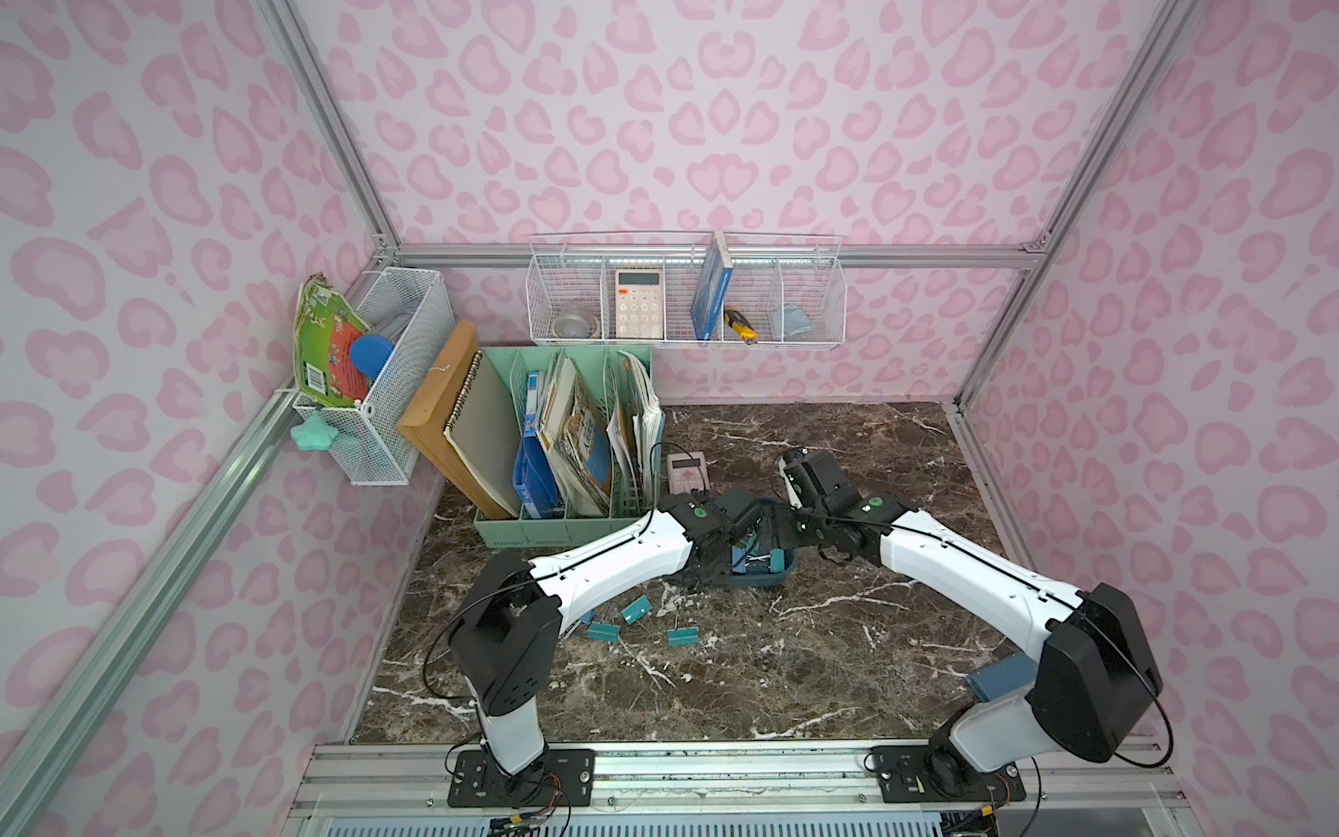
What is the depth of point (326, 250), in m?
0.81
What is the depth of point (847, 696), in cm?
82.3
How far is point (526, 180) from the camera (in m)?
0.89
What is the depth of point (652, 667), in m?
0.85
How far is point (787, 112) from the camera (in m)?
0.82
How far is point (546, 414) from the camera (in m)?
0.86
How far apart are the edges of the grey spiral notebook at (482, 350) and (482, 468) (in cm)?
22.4
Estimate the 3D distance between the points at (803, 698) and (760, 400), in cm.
65.5
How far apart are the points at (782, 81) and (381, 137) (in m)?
0.64
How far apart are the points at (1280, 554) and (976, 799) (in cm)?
48.4
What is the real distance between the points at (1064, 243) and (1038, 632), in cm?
80.4
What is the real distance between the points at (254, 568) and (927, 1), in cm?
118.5
